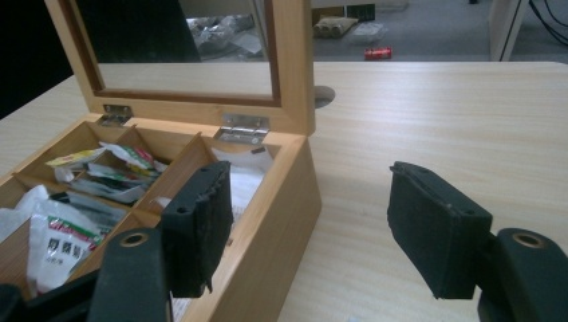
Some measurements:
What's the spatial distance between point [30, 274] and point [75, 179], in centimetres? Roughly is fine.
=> around 6 cm
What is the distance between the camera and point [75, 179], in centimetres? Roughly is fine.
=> around 20 cm
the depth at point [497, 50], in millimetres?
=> around 1280 mm
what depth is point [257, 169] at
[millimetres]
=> around 200 mm
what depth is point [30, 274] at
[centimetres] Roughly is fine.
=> around 18 cm
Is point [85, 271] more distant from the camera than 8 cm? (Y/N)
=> Y
